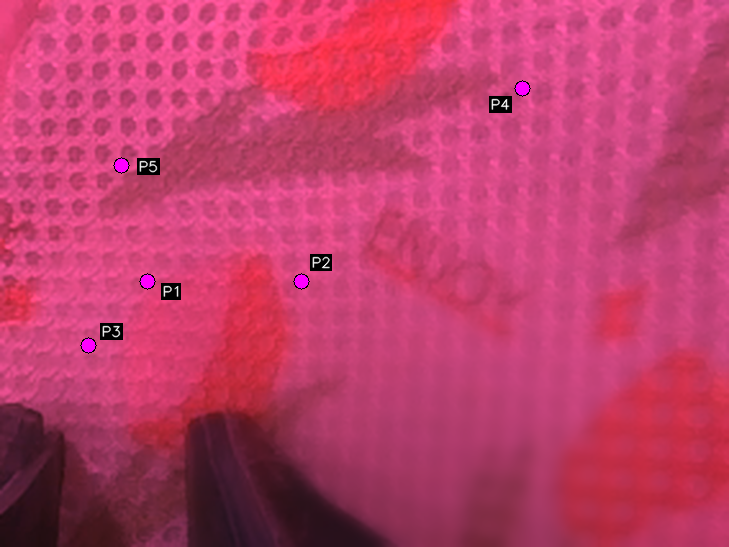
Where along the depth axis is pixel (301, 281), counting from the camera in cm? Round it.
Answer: 13 cm.
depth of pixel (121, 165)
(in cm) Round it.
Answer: 14 cm.
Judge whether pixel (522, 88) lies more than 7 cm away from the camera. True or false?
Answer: True.
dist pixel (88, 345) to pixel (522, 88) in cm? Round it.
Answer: 6 cm.
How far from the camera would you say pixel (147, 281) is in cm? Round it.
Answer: 14 cm.
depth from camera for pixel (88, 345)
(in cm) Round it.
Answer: 14 cm.
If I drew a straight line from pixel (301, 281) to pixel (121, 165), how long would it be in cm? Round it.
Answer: 3 cm.
